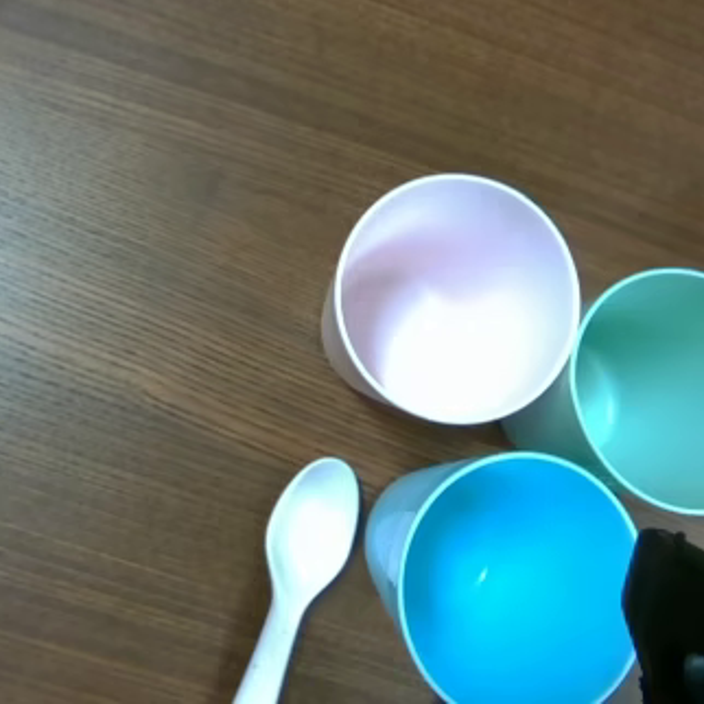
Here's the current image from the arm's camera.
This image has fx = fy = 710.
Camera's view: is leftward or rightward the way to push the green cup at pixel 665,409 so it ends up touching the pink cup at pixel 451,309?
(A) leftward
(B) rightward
(A)
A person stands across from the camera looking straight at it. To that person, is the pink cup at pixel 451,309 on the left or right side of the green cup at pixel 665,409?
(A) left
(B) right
(B)
